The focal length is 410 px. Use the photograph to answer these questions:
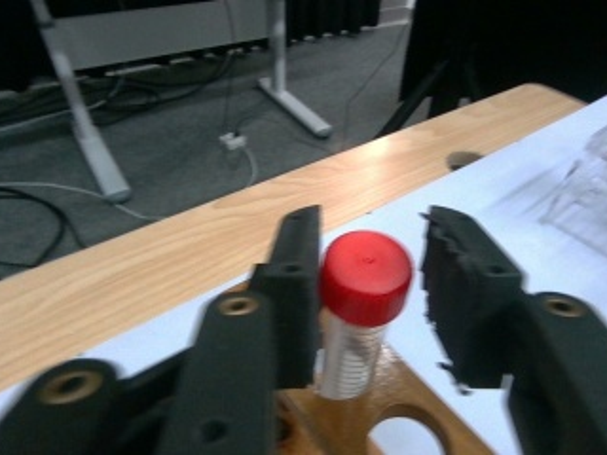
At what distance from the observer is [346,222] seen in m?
0.298

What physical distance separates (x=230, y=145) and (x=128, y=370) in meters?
1.323

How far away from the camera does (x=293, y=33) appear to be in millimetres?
2200

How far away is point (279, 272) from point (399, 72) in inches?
85.67

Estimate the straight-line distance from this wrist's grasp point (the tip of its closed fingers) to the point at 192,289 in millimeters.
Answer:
192

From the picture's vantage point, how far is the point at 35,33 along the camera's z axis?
5.369 feet

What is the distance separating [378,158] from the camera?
39.6 centimetres

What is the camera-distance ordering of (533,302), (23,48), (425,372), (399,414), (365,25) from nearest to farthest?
(533,302), (399,414), (425,372), (23,48), (365,25)

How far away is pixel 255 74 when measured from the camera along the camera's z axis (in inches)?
76.70

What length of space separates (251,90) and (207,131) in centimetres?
37.4

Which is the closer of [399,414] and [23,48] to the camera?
[399,414]

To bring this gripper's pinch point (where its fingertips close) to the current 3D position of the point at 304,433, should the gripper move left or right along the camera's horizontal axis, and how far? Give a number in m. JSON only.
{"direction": "left", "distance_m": 0.018}

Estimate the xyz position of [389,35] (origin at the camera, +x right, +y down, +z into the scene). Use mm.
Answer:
(521, -1156, 2433)

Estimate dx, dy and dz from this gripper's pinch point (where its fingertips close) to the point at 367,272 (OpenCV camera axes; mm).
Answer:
(-7, 1, -35)

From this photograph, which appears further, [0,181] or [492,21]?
[0,181]

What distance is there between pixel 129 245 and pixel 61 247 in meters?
0.976

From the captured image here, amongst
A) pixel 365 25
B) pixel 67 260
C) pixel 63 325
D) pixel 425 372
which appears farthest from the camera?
pixel 365 25

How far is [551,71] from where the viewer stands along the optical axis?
1068 mm

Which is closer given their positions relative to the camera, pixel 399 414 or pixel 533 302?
pixel 533 302

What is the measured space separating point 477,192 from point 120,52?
142.1cm

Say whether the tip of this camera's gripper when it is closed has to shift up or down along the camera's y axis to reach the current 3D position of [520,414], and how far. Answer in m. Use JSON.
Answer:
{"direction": "down", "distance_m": 0.023}

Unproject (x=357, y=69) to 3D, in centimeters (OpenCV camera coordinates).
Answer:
(27.6, -79.7, 205.6)

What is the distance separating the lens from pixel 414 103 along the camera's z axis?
4.706ft

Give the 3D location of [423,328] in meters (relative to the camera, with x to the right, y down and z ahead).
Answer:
(0.070, 0.059, 0.233)

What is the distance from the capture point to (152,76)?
6.157 ft

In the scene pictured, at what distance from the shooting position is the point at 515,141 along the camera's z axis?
428mm

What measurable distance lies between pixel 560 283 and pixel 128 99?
70.67 inches
